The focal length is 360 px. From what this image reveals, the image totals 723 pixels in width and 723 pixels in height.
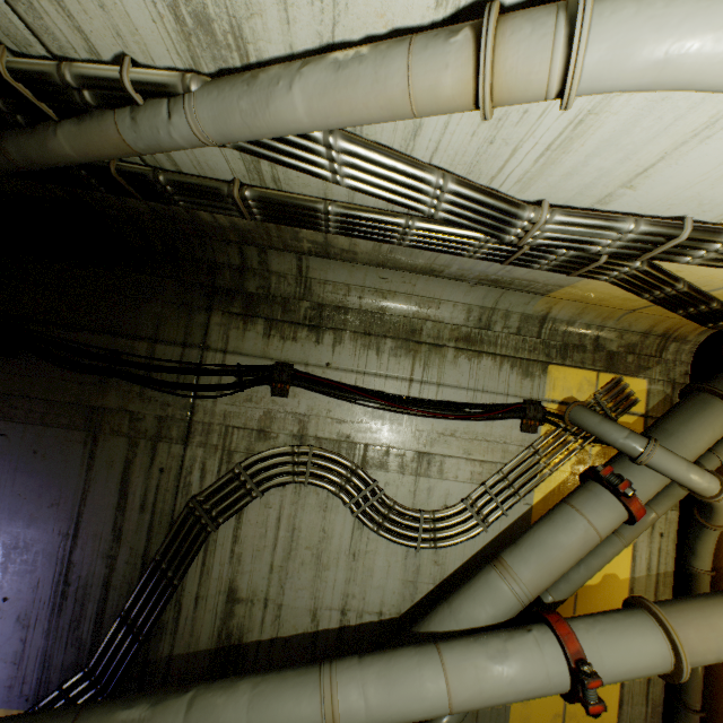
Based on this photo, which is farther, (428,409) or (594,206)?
(428,409)

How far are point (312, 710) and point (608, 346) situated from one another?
4.87m

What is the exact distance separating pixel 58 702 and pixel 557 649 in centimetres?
503

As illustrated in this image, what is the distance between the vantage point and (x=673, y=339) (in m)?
4.52

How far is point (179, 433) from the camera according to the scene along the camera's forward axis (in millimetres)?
4098

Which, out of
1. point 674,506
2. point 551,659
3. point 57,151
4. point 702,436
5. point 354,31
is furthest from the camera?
point 674,506

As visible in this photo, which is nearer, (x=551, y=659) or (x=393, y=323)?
(x=551, y=659)

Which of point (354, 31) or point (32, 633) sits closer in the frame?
point (354, 31)

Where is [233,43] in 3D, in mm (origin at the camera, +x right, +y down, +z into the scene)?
(-535, -1327, 1509)

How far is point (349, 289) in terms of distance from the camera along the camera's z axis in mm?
4281

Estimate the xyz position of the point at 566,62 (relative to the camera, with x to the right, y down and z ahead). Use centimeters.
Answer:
(63, -92, 112)

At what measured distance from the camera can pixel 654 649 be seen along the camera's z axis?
312 cm

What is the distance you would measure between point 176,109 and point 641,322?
16.6ft

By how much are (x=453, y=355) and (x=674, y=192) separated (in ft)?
8.53

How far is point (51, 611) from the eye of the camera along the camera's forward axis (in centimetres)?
388

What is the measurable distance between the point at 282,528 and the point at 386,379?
81.9 inches

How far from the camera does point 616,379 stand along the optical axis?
4.45 meters

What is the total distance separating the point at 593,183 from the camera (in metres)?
2.05

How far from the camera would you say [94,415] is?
13.3ft

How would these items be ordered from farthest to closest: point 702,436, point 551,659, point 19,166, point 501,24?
1. point 702,436
2. point 551,659
3. point 19,166
4. point 501,24

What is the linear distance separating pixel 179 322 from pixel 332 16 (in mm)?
3570

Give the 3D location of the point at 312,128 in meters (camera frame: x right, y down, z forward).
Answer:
(-0.21, -1.00, 1.54)

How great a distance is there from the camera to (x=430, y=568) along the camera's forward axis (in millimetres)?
4211
